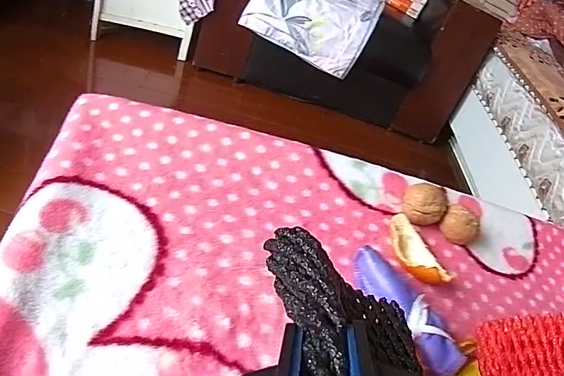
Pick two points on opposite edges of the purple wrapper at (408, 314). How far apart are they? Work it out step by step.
Real size ≈ 9.9 cm
Opposite edges: (359, 249), (454, 374)
Size in the image = √((454 − 359)² + (374 − 249)²) = 157 px
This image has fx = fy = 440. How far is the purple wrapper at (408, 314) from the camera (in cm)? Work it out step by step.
Depth = focal length × real size / size in the image = 440 × 9.9 / 157 = 27.7 cm
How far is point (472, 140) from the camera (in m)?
1.365
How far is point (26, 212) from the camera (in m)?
0.228
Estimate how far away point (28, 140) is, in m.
0.919
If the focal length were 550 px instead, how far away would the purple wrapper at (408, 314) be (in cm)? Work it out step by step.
Depth = focal length × real size / size in the image = 550 × 9.9 / 157 = 34.7 cm
